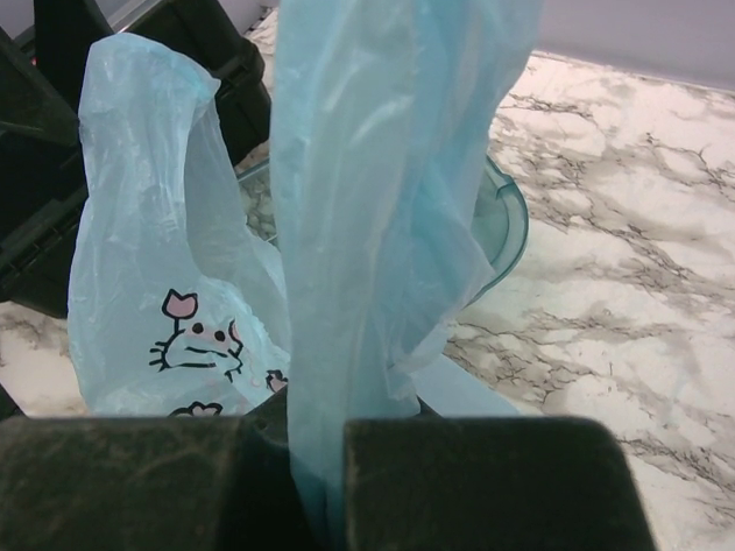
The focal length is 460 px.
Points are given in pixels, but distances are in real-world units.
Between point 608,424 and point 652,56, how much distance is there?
1.374ft

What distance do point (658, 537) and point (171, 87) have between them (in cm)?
42.6

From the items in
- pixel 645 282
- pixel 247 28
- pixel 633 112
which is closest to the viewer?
pixel 645 282

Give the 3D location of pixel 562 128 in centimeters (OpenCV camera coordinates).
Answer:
(22.1, -16.7, 51.5)

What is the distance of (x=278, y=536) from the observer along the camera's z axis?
0.048 metres

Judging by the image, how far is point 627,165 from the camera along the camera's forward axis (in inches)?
18.47

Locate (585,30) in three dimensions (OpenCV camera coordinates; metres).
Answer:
(0.257, -0.289, 0.533)

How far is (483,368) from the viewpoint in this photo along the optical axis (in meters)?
0.410

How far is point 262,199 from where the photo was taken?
586 mm

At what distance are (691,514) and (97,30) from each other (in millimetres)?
504

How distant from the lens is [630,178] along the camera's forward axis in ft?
1.514

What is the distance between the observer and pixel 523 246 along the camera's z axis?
1.212 feet

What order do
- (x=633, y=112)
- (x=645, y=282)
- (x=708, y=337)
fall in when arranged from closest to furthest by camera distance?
(x=708, y=337), (x=645, y=282), (x=633, y=112)

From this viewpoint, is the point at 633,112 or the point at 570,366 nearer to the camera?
the point at 570,366

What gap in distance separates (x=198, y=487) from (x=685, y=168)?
21.57 inches

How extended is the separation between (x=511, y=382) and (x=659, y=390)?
11.6 centimetres

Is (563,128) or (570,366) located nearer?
(570,366)

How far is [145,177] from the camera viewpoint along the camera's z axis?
0.725 feet

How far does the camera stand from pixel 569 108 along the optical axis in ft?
1.723

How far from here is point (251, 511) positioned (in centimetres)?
3.8

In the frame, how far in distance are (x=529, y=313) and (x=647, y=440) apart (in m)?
0.136

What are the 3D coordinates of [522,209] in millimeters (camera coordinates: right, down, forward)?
(131, -56, 385)

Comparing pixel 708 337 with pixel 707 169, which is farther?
pixel 707 169
